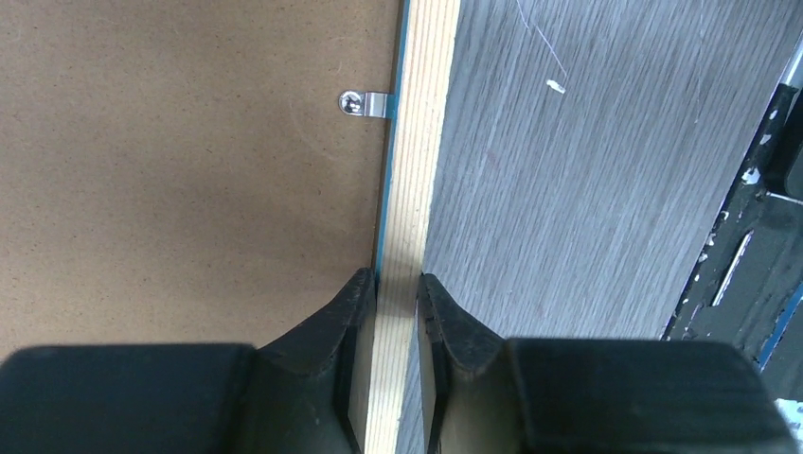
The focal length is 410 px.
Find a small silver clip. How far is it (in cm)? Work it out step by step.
Location: (365, 103)
Edges: (339, 102), (388, 105)
Size in pixels = sqrt((388 - 339)^2 + (105 - 102)^2) = 49 px
Real size ≈ 1.6 cm
Distance from the camera = focal length * real size / size in pixels = 410 * 1.6 / 49 = 13.4 cm
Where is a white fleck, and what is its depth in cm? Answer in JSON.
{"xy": [556, 87], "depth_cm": 15.1}
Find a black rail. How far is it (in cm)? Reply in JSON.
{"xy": [747, 235], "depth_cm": 18.6}
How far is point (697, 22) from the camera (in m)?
0.15
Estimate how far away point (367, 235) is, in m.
0.15
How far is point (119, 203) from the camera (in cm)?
13.0
